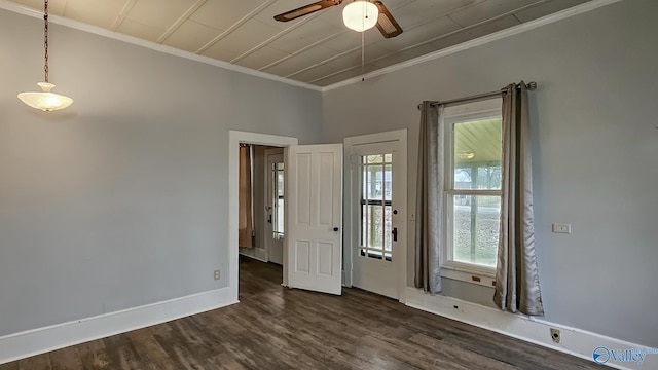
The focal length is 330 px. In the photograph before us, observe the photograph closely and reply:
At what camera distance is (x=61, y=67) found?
10.4ft

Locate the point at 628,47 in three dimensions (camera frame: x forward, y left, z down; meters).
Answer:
(2.74, -2.46, -1.13)

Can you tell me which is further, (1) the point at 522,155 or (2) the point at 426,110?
(2) the point at 426,110

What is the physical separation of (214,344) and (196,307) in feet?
3.06

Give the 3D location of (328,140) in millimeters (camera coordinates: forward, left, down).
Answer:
(5273, 8, -706)

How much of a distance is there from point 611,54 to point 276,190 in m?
5.12

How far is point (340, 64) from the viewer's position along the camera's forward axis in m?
4.32

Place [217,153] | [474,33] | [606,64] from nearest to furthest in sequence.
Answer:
[606,64] → [474,33] → [217,153]

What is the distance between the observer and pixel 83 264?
327 cm

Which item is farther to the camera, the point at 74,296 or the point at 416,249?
the point at 416,249

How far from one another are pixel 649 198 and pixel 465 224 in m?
1.57

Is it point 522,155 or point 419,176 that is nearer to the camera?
point 522,155

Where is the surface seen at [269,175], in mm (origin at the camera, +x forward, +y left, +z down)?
(6570, 1163, -192)

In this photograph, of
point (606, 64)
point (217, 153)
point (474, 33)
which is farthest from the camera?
point (217, 153)

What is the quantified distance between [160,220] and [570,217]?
163 inches

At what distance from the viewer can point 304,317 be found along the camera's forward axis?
3861mm

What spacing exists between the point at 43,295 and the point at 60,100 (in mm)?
1807

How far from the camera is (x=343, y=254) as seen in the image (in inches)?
198

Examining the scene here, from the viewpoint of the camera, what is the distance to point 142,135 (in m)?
3.63

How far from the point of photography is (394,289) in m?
4.43

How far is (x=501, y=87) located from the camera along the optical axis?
344cm

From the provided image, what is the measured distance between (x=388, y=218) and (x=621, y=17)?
302 centimetres

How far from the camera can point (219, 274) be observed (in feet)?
13.7
